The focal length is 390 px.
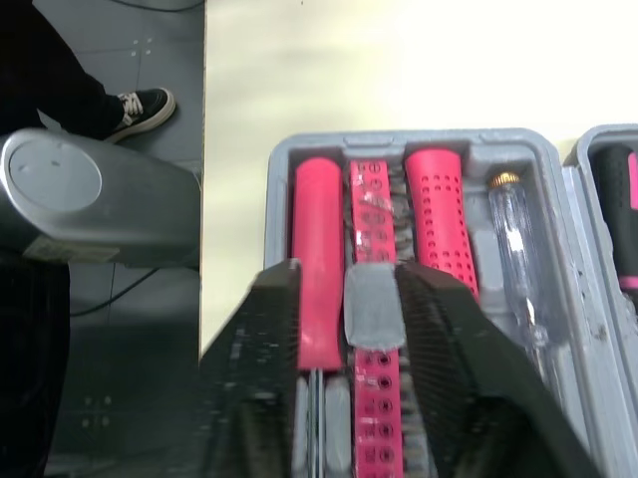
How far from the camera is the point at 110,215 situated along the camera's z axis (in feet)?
0.92

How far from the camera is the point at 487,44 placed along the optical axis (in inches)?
7.88

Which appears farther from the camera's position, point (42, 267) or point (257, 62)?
point (42, 267)

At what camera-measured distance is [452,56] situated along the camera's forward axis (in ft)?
0.66

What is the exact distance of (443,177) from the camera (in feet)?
0.53

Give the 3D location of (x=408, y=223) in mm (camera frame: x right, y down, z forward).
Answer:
(37, -7, 165)

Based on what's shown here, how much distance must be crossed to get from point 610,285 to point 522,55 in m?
0.12

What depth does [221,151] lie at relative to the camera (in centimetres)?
19.7

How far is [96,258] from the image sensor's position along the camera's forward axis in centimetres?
28.9

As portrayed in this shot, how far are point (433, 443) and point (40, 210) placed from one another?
0.27 meters

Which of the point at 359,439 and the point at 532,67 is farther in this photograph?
the point at 532,67

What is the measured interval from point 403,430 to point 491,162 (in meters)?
0.11

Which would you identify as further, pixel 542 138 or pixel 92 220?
pixel 92 220

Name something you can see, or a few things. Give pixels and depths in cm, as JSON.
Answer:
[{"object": "bit strip", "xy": [372, 214], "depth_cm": 16.3}, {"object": "tool case", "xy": [278, 188], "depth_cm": 17.0}]

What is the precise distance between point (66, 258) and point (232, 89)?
175 mm

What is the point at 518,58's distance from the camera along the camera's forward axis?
0.20 m

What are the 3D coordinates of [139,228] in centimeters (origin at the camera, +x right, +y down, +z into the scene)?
(-14.0, -0.9, 29.9)

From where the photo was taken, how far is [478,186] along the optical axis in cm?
17.0
